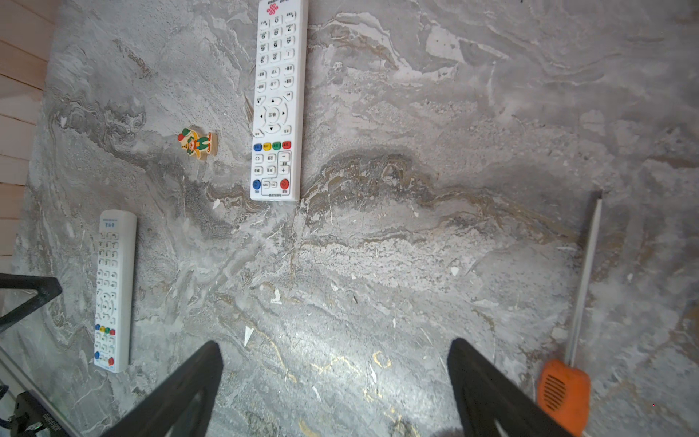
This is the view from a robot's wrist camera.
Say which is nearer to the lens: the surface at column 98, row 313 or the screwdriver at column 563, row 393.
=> screwdriver at column 563, row 393
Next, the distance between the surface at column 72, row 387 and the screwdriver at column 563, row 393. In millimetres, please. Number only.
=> 566
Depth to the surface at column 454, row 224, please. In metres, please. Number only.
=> 0.178
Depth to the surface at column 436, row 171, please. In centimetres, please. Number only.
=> 18.5
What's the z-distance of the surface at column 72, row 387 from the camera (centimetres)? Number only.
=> 35.1
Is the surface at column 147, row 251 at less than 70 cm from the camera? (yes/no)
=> Yes
